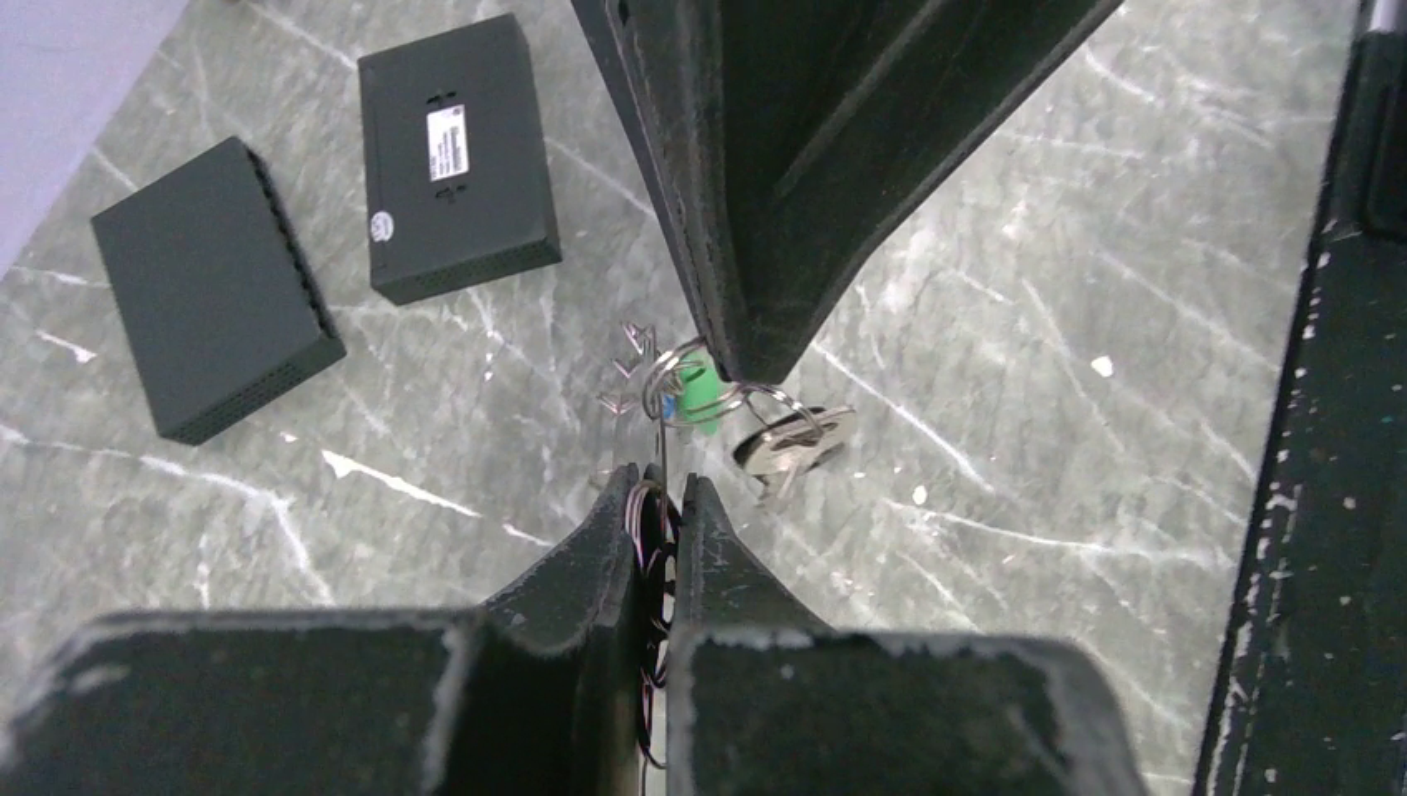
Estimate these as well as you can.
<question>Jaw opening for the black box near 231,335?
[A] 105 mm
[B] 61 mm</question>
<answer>A</answer>
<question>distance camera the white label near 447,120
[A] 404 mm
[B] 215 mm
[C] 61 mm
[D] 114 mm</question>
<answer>A</answer>
